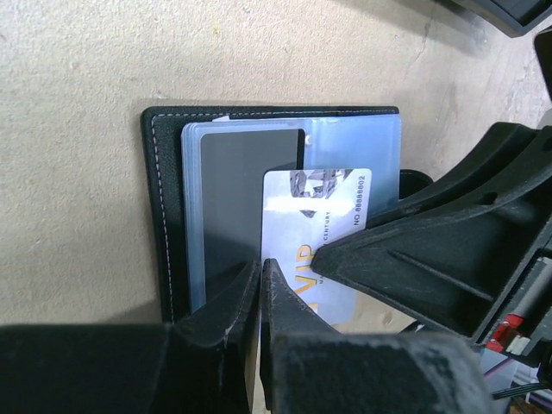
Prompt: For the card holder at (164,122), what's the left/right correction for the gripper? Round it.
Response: 3 cm to the left

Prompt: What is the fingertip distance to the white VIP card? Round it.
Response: 4 cm

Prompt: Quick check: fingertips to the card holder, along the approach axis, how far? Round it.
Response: 2 cm

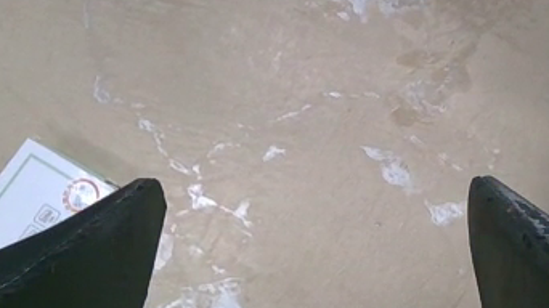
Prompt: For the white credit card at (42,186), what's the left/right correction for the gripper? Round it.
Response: 15 cm to the left

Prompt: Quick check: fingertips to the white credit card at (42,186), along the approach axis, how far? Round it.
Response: 9 cm

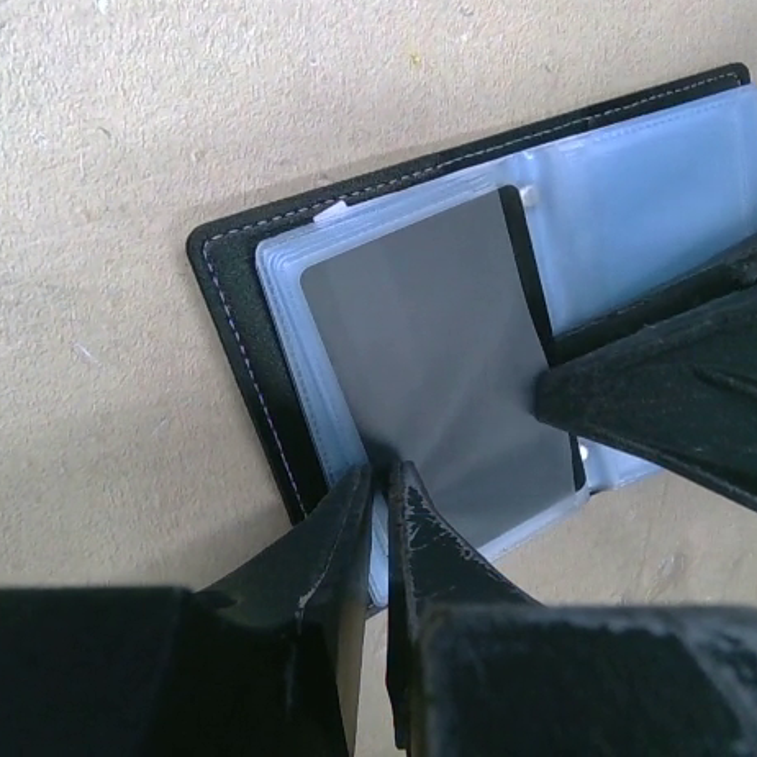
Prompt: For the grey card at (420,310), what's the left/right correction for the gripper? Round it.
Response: 1 cm to the right

